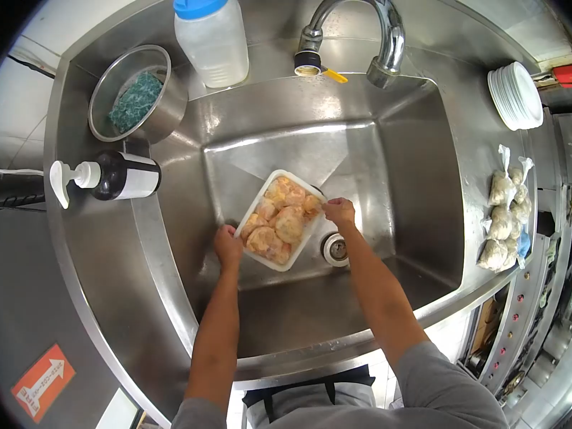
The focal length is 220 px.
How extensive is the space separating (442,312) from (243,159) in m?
0.723

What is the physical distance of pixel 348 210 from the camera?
22.37 inches

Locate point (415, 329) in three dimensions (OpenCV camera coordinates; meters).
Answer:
(0.193, 0.170, 0.255)

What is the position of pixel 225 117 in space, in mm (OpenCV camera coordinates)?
(-205, -325, 667)

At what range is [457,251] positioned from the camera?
1.370ft

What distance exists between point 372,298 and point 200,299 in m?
0.332

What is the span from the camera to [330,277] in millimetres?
772

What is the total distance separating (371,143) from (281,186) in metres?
0.357

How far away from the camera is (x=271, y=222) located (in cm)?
66.4

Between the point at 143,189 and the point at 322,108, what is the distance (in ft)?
1.921

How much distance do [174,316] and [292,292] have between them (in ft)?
1.536

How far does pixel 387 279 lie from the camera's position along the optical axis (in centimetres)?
34.5

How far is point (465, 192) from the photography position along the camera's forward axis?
37.6 cm

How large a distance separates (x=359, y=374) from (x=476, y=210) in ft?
1.736

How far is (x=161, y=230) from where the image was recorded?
345mm

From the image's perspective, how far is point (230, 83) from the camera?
313mm

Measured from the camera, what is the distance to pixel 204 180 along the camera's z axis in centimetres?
64.1

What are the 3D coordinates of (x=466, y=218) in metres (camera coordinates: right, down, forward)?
(0.417, 0.002, 0.383)
